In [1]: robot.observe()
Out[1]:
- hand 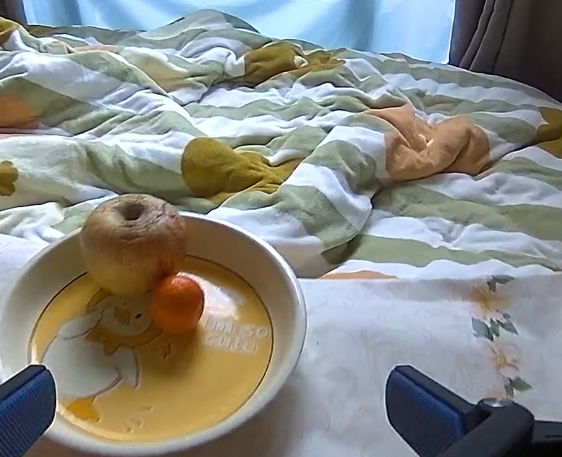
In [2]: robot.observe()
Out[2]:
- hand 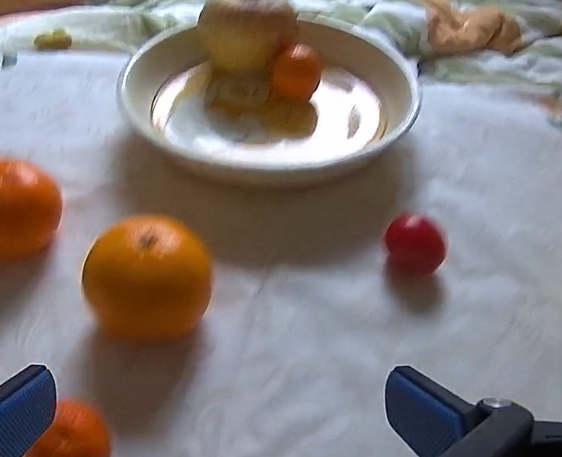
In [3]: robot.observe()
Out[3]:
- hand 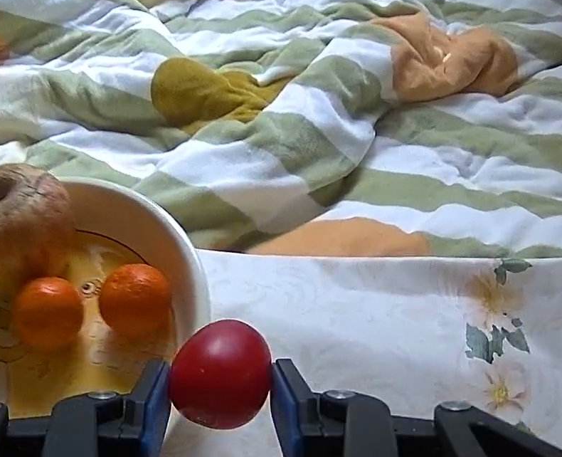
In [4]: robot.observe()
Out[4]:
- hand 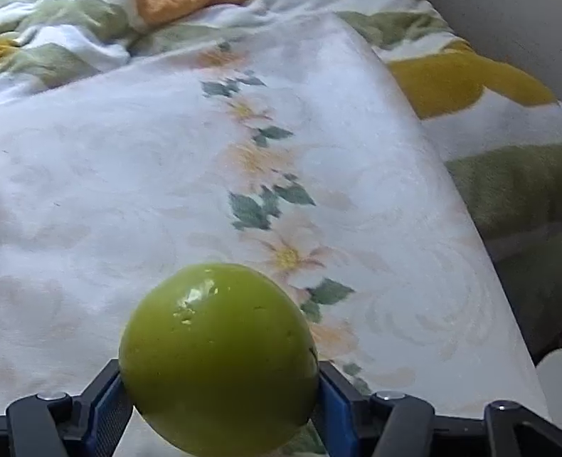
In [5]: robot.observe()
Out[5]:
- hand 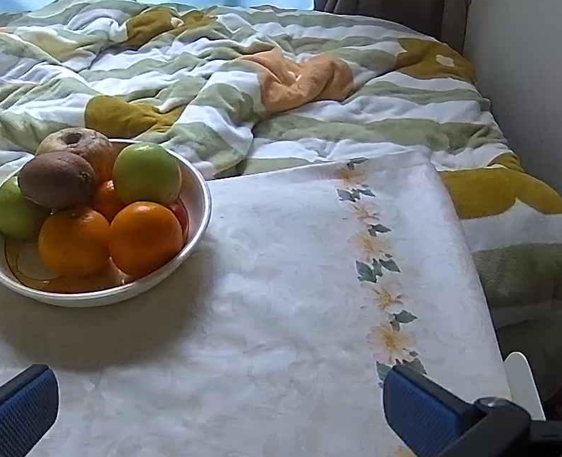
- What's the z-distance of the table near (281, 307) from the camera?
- 40cm
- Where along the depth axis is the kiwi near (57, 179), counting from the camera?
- 36cm
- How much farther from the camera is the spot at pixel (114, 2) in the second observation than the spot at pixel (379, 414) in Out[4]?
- 78cm
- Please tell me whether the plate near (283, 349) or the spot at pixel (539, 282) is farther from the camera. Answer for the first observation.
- the spot at pixel (539, 282)
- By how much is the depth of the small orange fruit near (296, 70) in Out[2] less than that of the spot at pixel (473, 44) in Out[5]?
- 99cm
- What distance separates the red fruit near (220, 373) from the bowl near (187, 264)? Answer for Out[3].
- 12cm
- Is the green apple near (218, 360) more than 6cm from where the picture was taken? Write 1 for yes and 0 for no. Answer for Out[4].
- 1
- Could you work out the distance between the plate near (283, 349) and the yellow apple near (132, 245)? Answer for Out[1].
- 11cm
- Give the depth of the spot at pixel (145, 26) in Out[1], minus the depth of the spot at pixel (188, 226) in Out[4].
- 127cm
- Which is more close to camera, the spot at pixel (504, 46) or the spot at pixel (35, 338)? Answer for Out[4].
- the spot at pixel (35, 338)
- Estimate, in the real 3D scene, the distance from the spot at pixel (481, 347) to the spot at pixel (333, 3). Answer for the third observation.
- 72cm
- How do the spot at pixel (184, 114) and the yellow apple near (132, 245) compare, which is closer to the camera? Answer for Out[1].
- the yellow apple near (132, 245)
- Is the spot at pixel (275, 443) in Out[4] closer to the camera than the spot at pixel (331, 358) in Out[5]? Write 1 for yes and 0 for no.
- 1
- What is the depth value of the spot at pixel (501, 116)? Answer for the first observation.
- 94cm
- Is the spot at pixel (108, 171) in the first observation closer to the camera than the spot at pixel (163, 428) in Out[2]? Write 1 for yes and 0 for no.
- 0
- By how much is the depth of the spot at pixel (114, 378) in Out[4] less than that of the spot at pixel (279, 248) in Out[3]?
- 38cm
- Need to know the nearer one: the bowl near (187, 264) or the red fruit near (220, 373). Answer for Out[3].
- the red fruit
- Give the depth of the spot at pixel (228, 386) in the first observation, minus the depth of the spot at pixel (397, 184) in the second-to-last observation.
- 7cm
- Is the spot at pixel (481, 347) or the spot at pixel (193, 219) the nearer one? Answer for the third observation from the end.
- the spot at pixel (481, 347)
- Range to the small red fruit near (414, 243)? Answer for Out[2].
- 26cm
